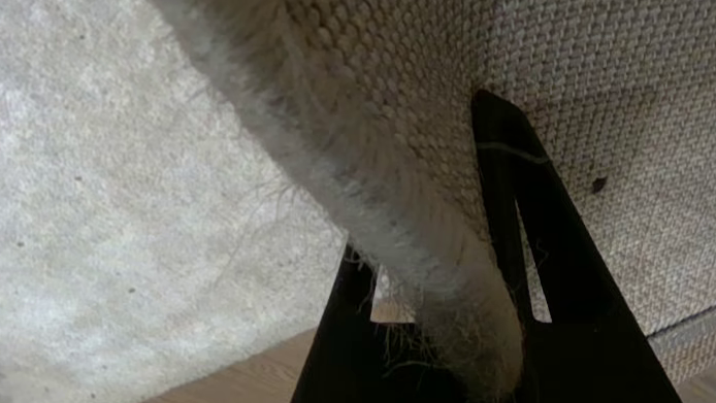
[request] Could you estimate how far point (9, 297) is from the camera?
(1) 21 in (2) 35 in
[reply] (1) 21 in
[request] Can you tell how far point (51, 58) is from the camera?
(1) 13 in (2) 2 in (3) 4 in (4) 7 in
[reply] (1) 13 in
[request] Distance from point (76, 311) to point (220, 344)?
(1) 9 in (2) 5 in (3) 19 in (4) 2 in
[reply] (2) 5 in
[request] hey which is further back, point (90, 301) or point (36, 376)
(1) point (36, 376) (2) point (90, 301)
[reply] (1) point (36, 376)
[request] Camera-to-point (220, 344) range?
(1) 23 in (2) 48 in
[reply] (1) 23 in
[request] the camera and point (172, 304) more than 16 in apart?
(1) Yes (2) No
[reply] (1) Yes
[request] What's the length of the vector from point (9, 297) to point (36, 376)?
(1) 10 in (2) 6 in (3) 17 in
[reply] (2) 6 in
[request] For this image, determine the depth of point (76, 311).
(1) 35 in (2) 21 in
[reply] (2) 21 in
